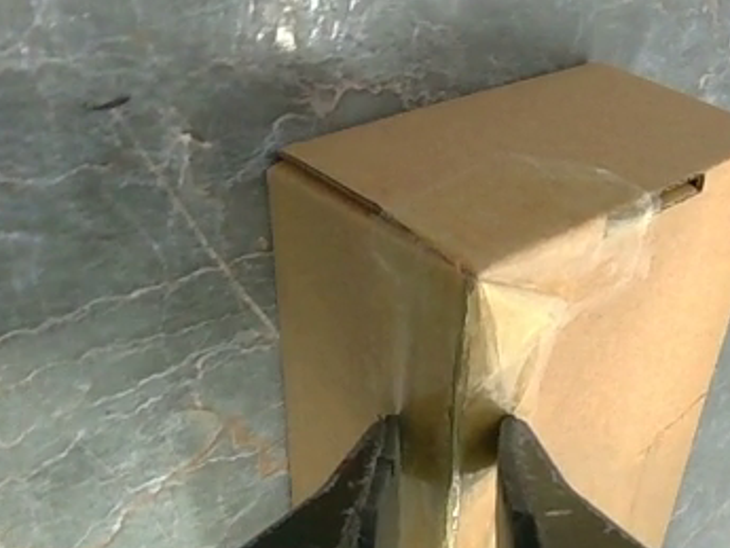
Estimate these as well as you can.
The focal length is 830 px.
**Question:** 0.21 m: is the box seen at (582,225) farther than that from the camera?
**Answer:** no

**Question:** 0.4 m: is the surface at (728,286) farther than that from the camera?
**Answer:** no

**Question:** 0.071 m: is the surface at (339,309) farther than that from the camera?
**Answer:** yes

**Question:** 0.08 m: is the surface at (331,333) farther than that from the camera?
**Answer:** yes

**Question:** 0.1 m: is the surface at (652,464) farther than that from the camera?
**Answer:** yes

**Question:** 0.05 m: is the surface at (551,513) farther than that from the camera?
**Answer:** yes

